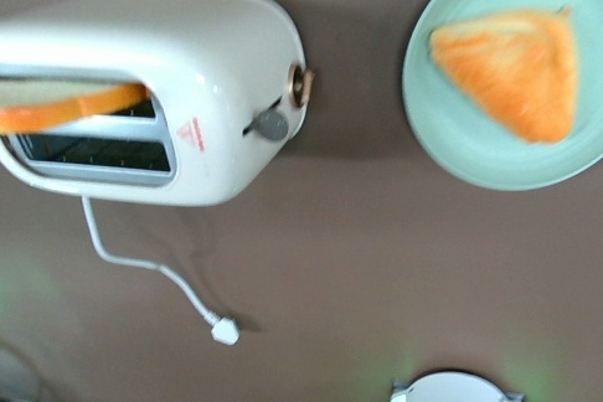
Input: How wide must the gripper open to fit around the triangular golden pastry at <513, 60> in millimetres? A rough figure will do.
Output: 105 millimetres
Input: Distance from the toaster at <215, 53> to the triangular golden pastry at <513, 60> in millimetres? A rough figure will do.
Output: 220 millimetres
